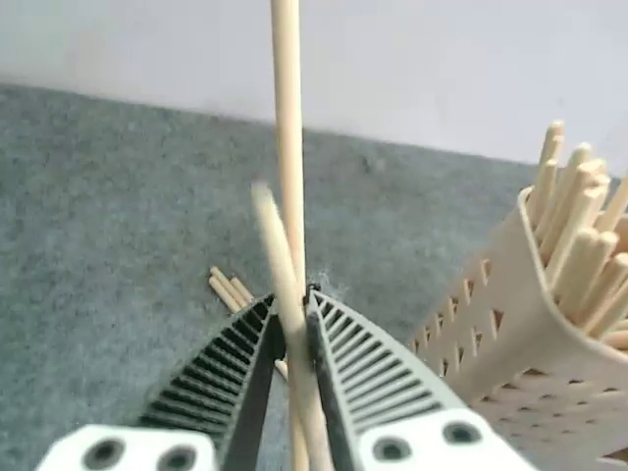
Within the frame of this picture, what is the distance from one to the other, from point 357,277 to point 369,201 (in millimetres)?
91

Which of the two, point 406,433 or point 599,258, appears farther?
point 599,258

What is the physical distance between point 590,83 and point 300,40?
0.283m

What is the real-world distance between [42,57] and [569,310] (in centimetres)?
43.1

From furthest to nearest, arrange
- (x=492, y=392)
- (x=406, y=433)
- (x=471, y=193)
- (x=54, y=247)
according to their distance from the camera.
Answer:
(x=471, y=193) → (x=54, y=247) → (x=492, y=392) → (x=406, y=433)

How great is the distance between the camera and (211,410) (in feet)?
0.285

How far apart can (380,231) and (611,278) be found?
262mm

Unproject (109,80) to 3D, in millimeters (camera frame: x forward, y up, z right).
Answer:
(400, 139, -184)

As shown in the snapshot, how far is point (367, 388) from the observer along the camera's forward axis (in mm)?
90

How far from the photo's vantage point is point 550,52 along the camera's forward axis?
40.2 cm

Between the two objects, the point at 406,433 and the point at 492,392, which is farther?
the point at 492,392

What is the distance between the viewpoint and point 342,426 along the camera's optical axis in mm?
83

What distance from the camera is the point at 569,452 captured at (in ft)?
0.716

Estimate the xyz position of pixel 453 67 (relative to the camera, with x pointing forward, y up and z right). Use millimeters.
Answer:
(408, 154, 129)

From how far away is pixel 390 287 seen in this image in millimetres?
349

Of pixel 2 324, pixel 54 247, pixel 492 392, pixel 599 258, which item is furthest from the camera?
pixel 54 247

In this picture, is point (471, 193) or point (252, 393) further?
point (471, 193)

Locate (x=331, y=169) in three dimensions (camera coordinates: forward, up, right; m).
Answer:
(0.431, 0.064, 0.017)

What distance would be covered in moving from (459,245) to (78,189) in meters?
0.322

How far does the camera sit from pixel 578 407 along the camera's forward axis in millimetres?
181

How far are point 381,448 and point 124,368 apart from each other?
9.01 inches

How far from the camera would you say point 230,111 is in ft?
1.411

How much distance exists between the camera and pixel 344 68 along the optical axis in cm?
40.4
